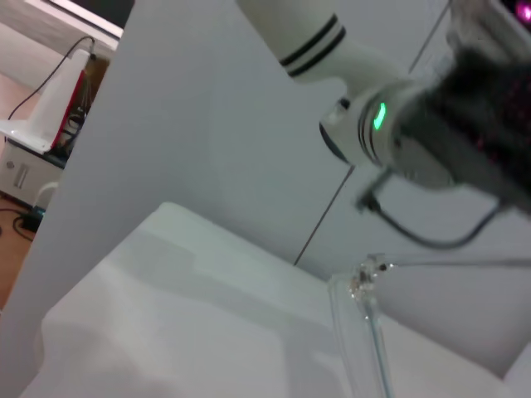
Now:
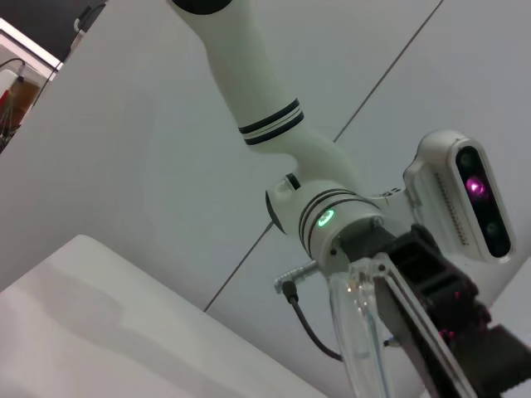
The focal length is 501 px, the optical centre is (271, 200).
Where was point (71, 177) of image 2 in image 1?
[148, 146]
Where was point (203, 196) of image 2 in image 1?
[278, 149]
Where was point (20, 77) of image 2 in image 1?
[92, 55]
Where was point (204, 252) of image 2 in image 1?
[286, 206]
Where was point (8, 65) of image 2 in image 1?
[80, 44]
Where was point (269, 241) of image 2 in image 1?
[352, 187]
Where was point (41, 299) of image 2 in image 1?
[134, 270]
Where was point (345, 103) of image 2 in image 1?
[421, 24]
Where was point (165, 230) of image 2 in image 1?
[245, 188]
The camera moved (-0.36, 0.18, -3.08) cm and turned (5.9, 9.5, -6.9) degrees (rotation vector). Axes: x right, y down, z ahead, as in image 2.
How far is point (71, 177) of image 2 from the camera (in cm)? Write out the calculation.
Match in image 1: (148, 146)
Lens distortion: small
Corrected for the turn = (148, 146) rotated by (-5.9, -9.5, 6.9) degrees = (62, 176)
Shift in x = 62 - 71 = -9 px, too small to triangulate
Depth by eye ≈ 75.1 cm
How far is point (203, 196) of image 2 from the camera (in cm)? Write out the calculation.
Match in image 1: (278, 149)
Lens distortion: small
Corrected for the turn = (278, 149) rotated by (-5.9, -9.5, 6.9) degrees = (198, 197)
Shift in x = 198 - 203 = -5 px, too small to triangulate
Depth by eye ≈ 76.9 cm
